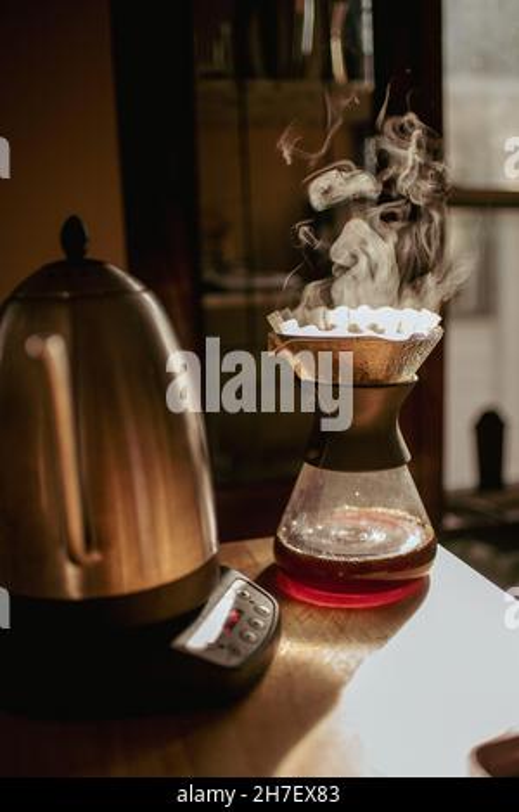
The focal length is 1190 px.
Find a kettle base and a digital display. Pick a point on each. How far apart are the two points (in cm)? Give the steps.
Kettle base: at (115, 608), depth ~ 74.3 cm
Digital display: at (217, 620), depth ~ 79.7 cm
Offset across the image ~ 6.4 cm
Depth offset = 79.7 - 74.3 = 5.4 cm
Distance = sqrt(offset across the image**2 + depth offset**2) = sqrt(6.4**2 + 5.4**2) = 8.4 cm
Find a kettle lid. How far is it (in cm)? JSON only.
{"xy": [76, 270], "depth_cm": 75.3}
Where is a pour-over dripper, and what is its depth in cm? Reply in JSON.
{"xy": [357, 487], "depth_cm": 90.8}
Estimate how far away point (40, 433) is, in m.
0.73
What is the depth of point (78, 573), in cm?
73.6
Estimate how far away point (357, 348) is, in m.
0.83
